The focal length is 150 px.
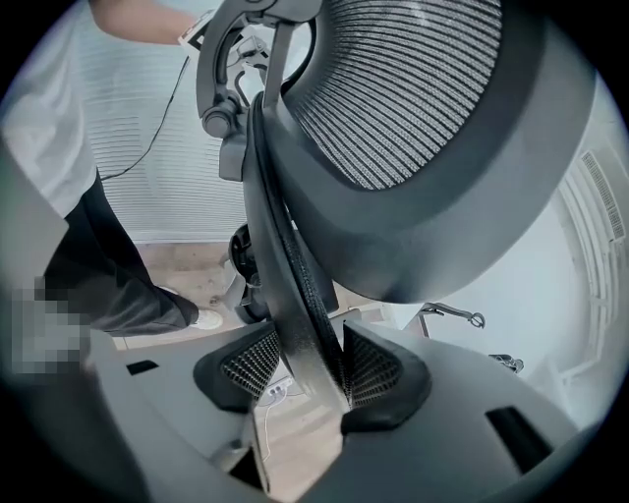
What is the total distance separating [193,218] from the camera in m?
0.782

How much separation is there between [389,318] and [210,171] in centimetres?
110.5

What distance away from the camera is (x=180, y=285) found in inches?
29.04

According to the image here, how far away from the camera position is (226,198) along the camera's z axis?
770mm

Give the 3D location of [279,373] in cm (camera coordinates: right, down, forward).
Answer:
(-24.6, 85.7, 83.2)

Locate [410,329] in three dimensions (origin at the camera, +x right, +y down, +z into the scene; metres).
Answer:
(1.399, 1.180, 1.813)

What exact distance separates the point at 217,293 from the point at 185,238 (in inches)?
17.94

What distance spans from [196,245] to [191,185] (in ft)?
1.478

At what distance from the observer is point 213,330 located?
0.750 m

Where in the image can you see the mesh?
(423, 89)

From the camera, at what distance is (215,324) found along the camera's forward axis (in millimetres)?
752

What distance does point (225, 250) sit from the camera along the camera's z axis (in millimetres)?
1009

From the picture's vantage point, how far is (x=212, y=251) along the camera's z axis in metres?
0.949

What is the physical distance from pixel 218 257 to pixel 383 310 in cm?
108.6

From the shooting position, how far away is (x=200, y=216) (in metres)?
0.790
